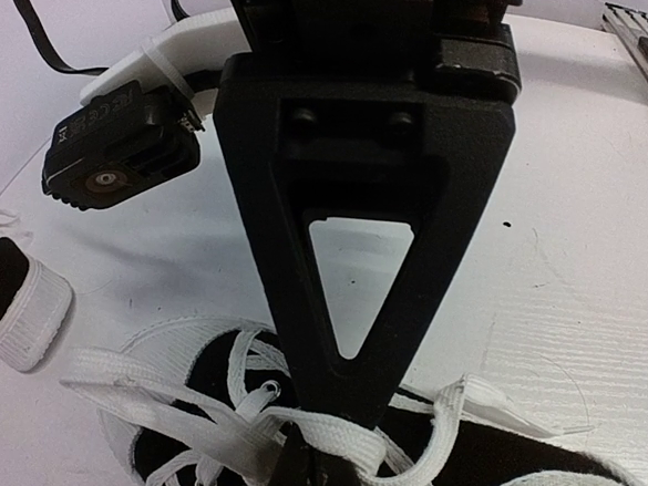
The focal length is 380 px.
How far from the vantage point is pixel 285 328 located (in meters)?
0.082

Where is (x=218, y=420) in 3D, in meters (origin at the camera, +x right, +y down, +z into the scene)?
(-0.032, 0.055, 0.105)

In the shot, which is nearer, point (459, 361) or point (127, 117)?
point (127, 117)

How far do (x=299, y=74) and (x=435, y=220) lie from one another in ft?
0.138

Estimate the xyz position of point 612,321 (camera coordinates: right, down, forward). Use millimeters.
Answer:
(149, 41, 154)

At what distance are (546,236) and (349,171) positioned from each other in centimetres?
16.5

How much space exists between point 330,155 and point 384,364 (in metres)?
0.048

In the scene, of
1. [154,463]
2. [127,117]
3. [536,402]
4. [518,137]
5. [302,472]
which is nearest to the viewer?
[302,472]

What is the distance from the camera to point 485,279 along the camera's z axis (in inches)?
7.28

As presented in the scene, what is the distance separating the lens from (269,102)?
2.92 inches

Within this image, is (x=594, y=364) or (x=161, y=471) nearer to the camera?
(x=161, y=471)

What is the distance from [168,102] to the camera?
4.10 inches

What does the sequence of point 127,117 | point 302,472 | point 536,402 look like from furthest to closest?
point 536,402 → point 127,117 → point 302,472

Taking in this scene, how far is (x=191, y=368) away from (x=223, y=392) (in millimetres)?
20

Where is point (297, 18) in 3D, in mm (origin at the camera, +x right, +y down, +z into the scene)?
(-5, -43, 63)

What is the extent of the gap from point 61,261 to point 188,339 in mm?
185

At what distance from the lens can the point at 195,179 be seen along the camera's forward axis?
10.87 inches

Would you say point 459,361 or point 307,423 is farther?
point 459,361

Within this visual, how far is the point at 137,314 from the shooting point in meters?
0.208

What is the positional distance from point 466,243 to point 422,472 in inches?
2.31

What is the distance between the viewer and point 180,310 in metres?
0.206

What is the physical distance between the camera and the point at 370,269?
7.93 inches

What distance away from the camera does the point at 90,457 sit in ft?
0.508
